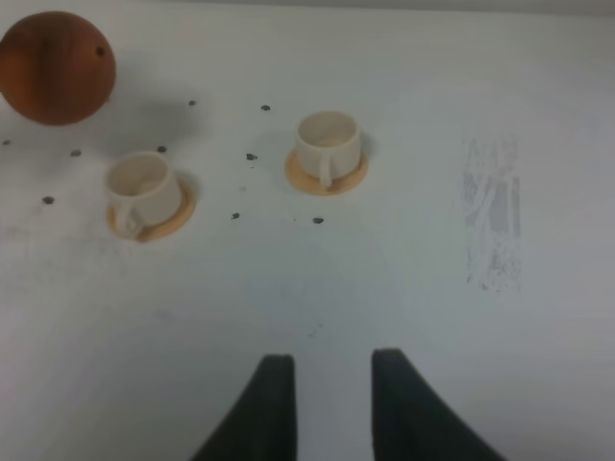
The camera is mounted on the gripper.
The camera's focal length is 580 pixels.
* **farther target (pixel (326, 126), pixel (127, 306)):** pixel (326, 126)
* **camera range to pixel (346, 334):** 31.7 cm
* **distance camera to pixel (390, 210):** 37.8 cm
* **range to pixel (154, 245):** 37.2 cm
